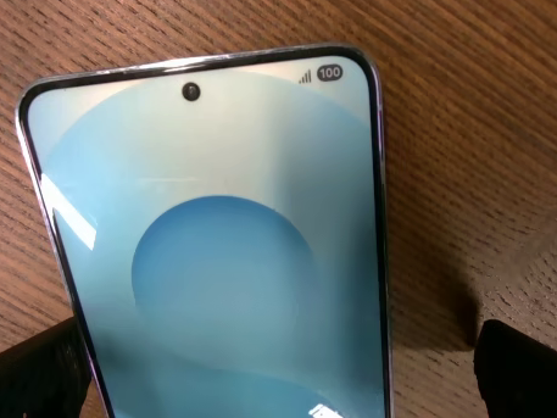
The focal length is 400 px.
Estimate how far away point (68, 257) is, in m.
0.089
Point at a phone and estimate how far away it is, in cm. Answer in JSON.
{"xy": [206, 156], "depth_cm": 8.0}
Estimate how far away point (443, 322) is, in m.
0.100
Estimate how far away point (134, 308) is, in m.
0.091
